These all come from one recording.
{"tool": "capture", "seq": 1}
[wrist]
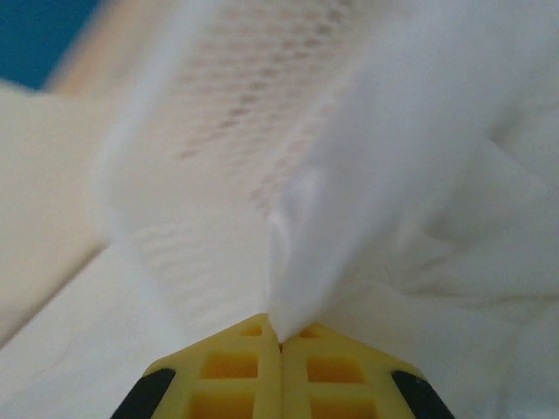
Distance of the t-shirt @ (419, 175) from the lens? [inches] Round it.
8
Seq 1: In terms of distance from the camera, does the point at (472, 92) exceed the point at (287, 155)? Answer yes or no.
no
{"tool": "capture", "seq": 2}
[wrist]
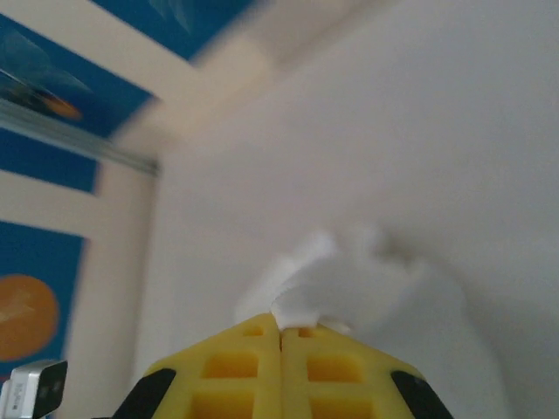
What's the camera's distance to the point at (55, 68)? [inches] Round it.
26
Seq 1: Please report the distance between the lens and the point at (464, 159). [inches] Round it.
8
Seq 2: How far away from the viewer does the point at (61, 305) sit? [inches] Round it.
29
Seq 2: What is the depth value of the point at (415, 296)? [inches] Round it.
14
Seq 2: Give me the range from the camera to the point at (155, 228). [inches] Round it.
34
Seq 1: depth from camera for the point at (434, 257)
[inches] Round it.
8
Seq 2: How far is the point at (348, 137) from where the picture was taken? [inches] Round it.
20
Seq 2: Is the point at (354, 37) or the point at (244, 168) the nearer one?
point at (354, 37)
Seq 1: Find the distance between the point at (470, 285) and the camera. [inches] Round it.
7
